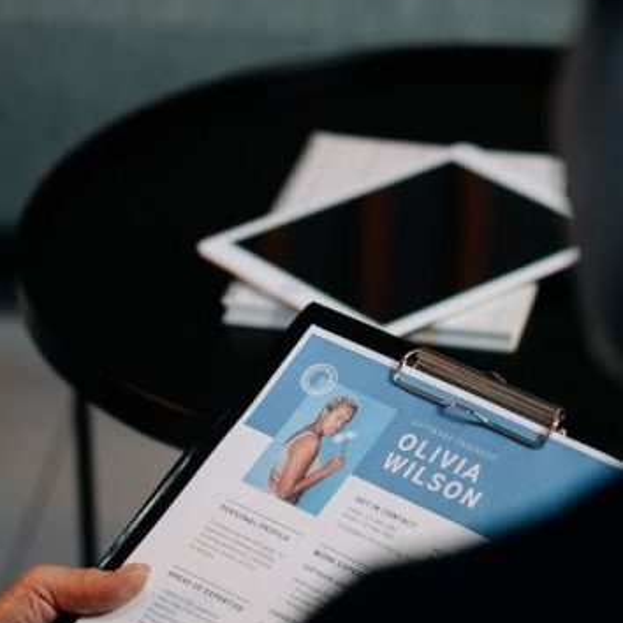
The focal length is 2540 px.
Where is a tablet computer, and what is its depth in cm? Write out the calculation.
Location: (407, 243)
Opposite edges: (206, 257), (565, 219)
Apparent size = sqrt((565 - 206)^2 + (257 - 219)^2) = 361 px
True size: about 25.2 cm
Distance from the camera = focal length * true size / apparent size = 2540 * 25.2 / 361 = 177.3 cm
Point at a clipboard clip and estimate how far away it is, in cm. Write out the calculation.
Location: (481, 389)
Opposite edges: (398, 363), (560, 430)
Apparent size = sqrt((560 - 398)^2 + (430 - 363)^2) = 175 px
True size: about 9.9 cm
Distance from the camera = focal length * true size / apparent size = 2540 * 9.9 / 175 = 143.7 cm
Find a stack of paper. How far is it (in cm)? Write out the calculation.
Location: (375, 161)
Opposite edges: (277, 203), (534, 287)
Apparent size = sqrt((534 - 277)^2 + (287 - 203)^2) = 270 px
True size: about 19.6 cm
Distance from the camera = focal length * true size / apparent size = 2540 * 19.6 / 270 = 184.4 cm
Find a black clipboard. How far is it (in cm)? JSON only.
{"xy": [410, 373], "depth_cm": 144.4}
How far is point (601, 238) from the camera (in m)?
0.960
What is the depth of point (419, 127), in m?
1.966
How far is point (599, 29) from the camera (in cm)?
94.8
